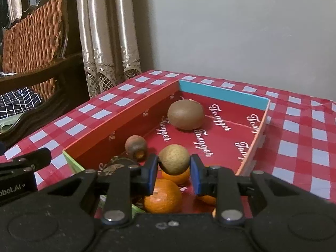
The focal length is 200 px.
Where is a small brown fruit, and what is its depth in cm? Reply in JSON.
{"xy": [136, 146], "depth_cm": 24.4}
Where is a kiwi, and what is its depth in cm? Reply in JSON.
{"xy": [185, 115], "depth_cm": 29.5}
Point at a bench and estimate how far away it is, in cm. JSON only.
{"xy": [36, 43], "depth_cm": 78.1}
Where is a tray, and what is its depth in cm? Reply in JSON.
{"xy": [223, 92], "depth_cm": 31.6}
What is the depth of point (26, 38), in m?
0.899
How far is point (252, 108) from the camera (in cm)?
29.5
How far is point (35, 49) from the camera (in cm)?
78.8
